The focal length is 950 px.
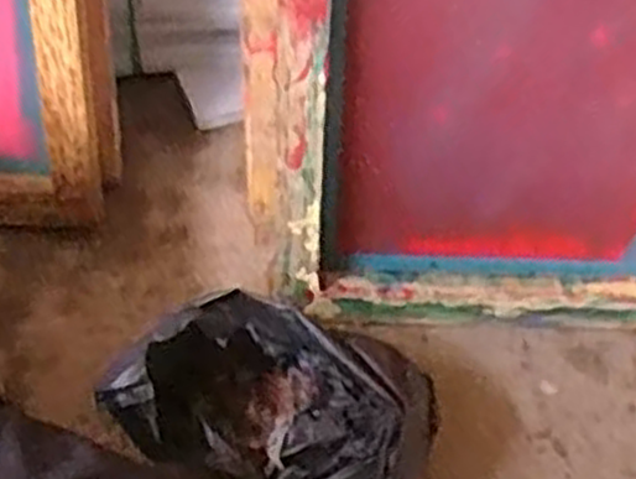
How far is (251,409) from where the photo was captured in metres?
0.675

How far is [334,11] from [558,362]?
0.334 m

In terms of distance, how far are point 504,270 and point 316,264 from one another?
15.0cm

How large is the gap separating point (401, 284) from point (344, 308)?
0.164 ft

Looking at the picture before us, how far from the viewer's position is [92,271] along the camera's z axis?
2.618 ft

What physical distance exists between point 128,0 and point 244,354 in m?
0.405

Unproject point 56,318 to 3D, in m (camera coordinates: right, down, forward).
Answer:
(-0.214, 0.065, 0.773)

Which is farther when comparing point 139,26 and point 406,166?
point 139,26

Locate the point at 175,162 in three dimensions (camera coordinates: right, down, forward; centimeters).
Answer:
(-13.3, -7.1, 88.4)

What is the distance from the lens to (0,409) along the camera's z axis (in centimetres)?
53.8

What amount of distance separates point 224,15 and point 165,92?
96mm

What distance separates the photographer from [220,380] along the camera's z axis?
25.95 inches

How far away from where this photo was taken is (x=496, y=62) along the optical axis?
656mm

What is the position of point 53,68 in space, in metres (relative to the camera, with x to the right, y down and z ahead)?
(-0.210, -0.136, 0.756)

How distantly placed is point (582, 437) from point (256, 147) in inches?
13.26

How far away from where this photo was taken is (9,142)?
886 millimetres

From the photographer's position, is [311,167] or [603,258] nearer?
[311,167]

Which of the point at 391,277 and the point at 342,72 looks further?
the point at 391,277

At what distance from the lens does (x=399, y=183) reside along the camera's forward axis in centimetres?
72.0

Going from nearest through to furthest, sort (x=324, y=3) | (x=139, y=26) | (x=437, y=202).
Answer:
(x=324, y=3) < (x=437, y=202) < (x=139, y=26)

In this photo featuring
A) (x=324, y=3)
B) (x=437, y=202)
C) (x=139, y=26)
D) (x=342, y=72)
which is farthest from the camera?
(x=139, y=26)

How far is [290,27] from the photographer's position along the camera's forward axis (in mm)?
599

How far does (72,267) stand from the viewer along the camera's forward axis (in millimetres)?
793
